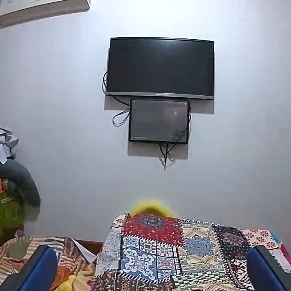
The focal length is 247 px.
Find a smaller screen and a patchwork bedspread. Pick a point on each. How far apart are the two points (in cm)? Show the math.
Smaller screen: pixel (159, 121), depth: about 159.5 cm
Patchwork bedspread: pixel (175, 267), depth: about 82.2 cm
Difference in the image plane: about 69.0 cm
Depth difference = 159.5 - 82.2 = 77.3 cm
Total distance = sqrt(difference in the image plane^2 + depth difference^2) = sqrt(69.0^2 + 77.3^2) = 103.6 cm
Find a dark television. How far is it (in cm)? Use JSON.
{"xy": [161, 69], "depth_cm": 155.1}
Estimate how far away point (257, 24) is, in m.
1.522
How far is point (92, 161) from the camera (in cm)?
172.6
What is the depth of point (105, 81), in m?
1.632
